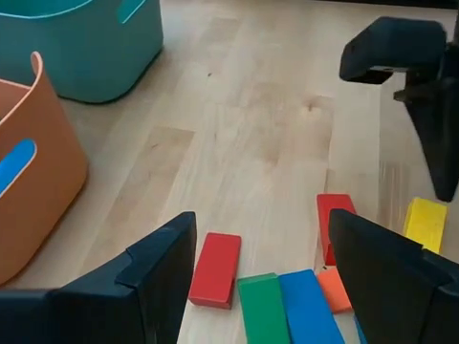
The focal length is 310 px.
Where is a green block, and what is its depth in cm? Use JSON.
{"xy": [265, 323], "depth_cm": 21.3}
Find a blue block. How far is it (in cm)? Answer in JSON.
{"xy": [312, 324], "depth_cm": 20.6}
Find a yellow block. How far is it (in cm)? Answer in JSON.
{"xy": [426, 213], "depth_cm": 24.2}
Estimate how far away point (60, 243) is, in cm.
27.1
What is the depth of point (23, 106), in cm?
20.2
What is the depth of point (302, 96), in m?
0.349
